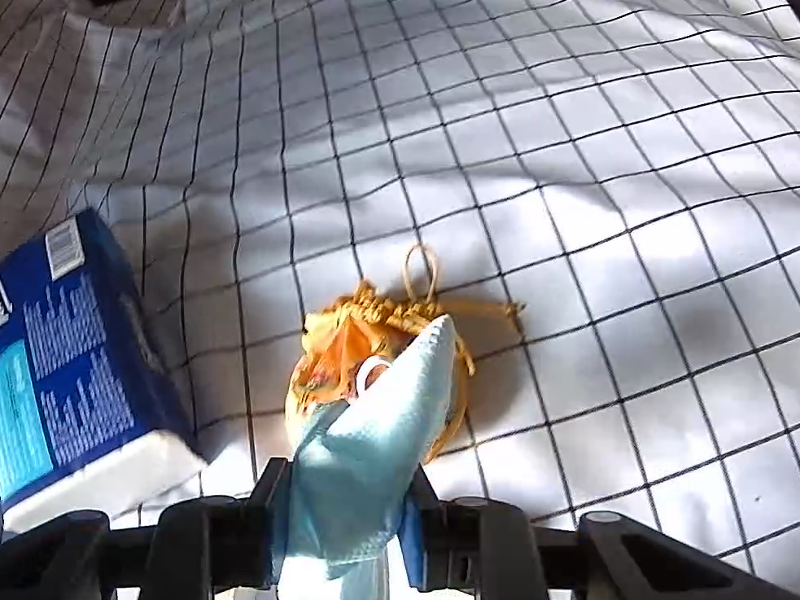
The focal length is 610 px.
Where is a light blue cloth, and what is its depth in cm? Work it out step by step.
Pixel: (361, 449)
Edges: (296, 455), (408, 487)
Size in the image = √((408 - 296)² + (487 - 455)²) = 116 px
True size ≈ 2.5 cm
Distance = focal length × true size / size in the image = 610 × 2.5 / 116 = 13.1 cm
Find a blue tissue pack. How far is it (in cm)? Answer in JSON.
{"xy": [85, 424], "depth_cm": 25.5}
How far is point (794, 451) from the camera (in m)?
0.206
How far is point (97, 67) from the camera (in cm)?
62.6
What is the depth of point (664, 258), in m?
0.267
